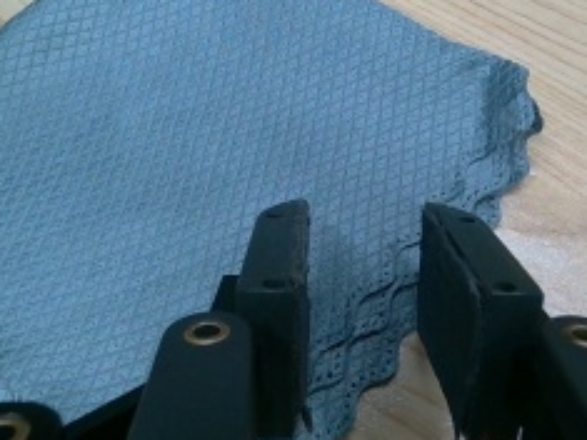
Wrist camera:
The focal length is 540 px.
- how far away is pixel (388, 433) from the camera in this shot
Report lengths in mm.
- About 99 mm
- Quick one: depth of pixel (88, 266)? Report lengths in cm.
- About 10.2 cm
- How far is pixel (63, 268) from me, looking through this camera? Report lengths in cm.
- About 10.2 cm
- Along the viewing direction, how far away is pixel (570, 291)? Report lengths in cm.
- About 10.9 cm
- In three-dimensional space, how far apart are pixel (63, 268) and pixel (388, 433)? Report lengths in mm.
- About 67 mm
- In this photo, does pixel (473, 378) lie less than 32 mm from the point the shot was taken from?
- Nope
